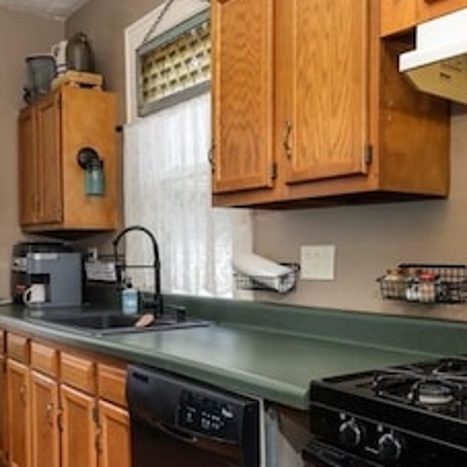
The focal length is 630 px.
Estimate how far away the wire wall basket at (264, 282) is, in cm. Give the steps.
Opposite edges: (234, 280), (299, 277)
Real size ≈ 23.8 cm
Size in pixels = √((299 − 234)² + (280 − 277)²) = 65 px
Distance = focal length × real size / size in pixels = 630 × 23.8 / 65 = 230.7 cm
